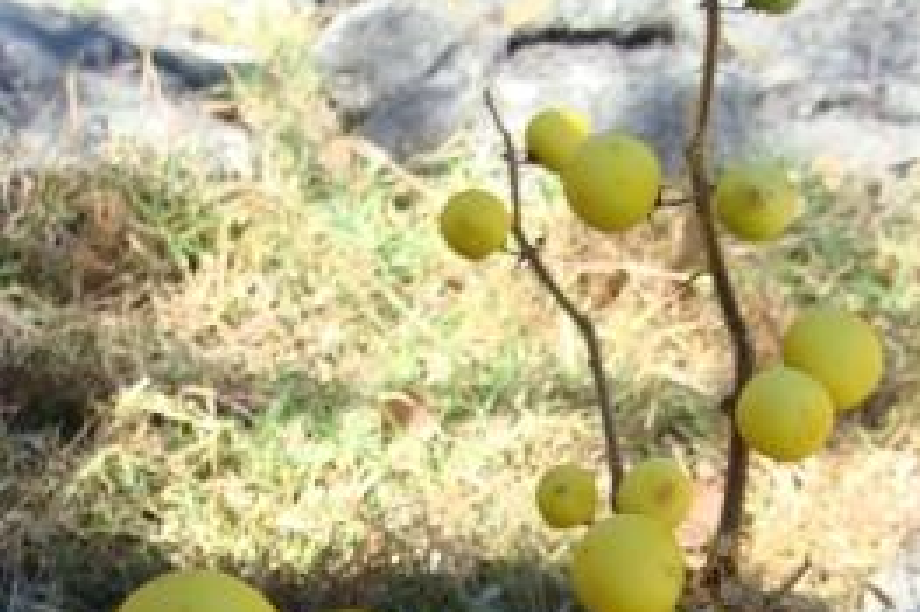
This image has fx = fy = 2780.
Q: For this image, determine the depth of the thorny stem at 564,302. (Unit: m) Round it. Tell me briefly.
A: That's 0.62 m.
